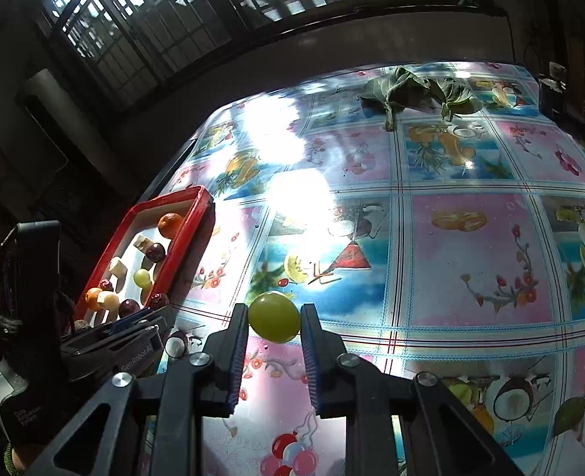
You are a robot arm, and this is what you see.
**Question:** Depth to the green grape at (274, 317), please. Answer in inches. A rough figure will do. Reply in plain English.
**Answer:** The green grape at (274, 317) sits 4 in from the camera.

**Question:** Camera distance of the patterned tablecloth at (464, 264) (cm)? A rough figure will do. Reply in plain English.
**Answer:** The camera is separated from the patterned tablecloth at (464, 264) by 17 cm.

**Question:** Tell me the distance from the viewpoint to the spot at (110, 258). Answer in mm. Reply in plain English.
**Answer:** The spot at (110, 258) lies at roughly 363 mm from the camera.

